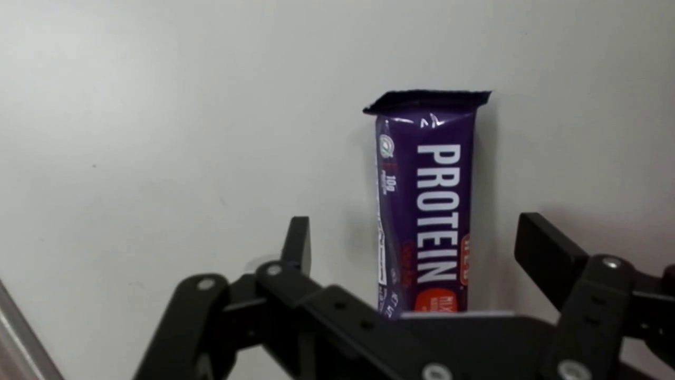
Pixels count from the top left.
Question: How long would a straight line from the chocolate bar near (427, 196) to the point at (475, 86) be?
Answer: 0.050 m

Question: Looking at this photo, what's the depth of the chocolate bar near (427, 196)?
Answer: 0.149 m

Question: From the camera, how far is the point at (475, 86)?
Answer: 0.157 m

